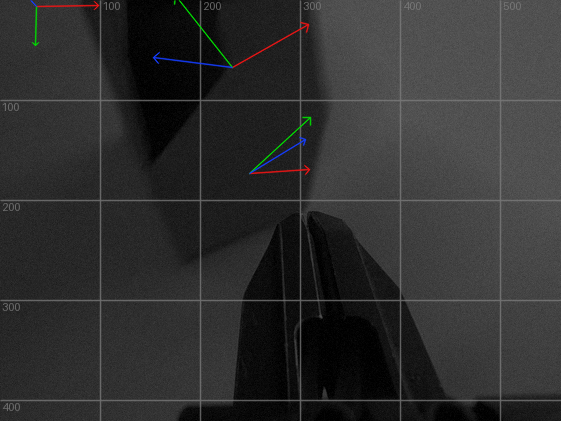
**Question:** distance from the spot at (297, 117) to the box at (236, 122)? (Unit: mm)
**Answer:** 25 millimeters

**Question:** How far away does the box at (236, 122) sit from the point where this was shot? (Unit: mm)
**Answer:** 112 millimeters

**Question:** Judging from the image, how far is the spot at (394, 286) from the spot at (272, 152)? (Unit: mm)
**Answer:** 76 millimeters

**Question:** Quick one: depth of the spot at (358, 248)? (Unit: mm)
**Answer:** 73 millimeters

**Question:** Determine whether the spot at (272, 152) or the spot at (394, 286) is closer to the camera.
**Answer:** the spot at (394, 286)

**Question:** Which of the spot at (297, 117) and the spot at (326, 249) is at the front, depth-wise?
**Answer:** the spot at (326, 249)

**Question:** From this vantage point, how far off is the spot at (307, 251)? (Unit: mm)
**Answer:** 72 millimeters

